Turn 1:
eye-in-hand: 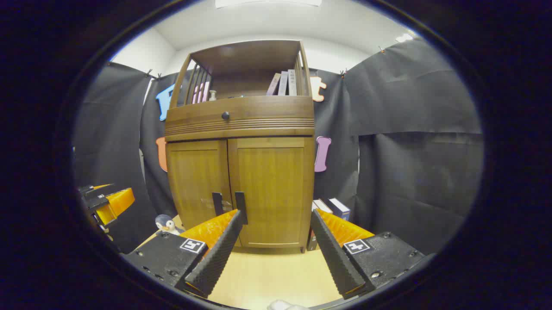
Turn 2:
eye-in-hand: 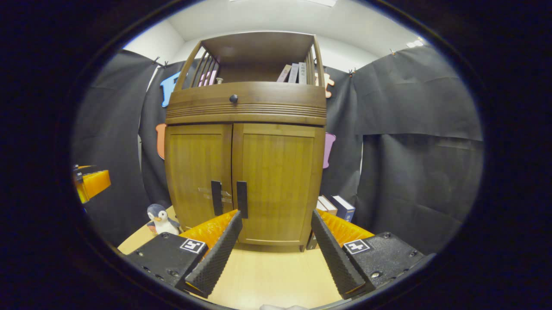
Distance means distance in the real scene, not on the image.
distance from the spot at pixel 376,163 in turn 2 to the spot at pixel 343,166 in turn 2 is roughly 29.9 centimeters
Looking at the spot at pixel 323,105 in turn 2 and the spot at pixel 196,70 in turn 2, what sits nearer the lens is the spot at pixel 323,105 in turn 2.
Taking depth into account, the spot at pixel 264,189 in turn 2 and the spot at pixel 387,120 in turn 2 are 90.1 centimeters apart.
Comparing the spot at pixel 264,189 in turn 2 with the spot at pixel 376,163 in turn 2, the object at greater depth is the spot at pixel 376,163 in turn 2.
